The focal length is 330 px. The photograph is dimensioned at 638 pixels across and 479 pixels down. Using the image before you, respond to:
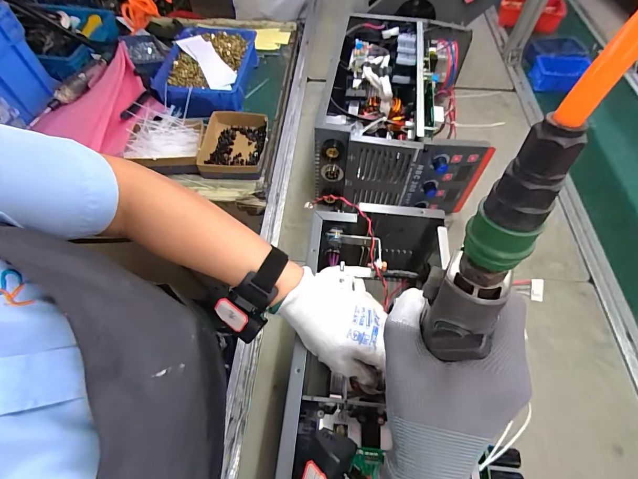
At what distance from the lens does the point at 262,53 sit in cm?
100.1

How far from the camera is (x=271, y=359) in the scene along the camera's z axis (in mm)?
534

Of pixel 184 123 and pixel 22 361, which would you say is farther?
pixel 184 123

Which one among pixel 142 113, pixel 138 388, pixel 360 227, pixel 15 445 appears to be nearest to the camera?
pixel 15 445

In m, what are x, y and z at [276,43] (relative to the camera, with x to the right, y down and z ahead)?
(-0.135, -0.625, 1.065)

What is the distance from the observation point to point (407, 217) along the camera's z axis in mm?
468

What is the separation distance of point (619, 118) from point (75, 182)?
109.8 centimetres

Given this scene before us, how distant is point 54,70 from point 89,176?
2.772 ft

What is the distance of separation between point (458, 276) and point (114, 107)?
906 millimetres

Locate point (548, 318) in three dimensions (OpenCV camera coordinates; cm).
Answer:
(40.9, 14.0, 59.4)

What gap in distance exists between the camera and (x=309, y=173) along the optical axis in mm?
748

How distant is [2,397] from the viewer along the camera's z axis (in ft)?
0.549

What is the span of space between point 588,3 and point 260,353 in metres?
2.017

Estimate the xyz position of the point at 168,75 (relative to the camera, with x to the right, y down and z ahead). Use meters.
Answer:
(-0.373, -0.404, 0.826)

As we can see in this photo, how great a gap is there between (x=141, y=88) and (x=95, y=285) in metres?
0.786

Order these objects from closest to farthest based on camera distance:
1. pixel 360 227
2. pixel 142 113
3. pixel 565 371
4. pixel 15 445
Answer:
pixel 15 445 → pixel 360 227 → pixel 565 371 → pixel 142 113

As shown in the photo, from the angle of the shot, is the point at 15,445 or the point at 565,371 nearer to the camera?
the point at 15,445

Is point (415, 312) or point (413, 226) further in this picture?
point (413, 226)

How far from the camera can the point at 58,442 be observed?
0.177m

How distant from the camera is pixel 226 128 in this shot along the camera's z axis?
809mm

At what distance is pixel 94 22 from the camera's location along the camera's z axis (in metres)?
0.951

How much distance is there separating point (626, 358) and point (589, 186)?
43.0 cm

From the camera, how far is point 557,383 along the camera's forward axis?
0.546 metres
